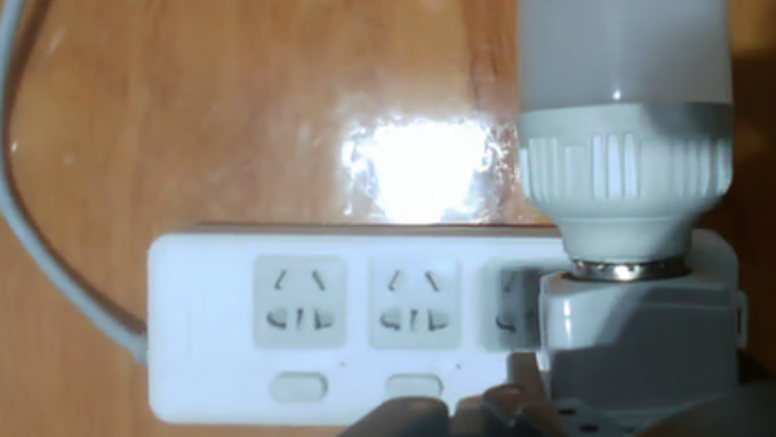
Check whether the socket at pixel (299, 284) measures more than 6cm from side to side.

Nope.

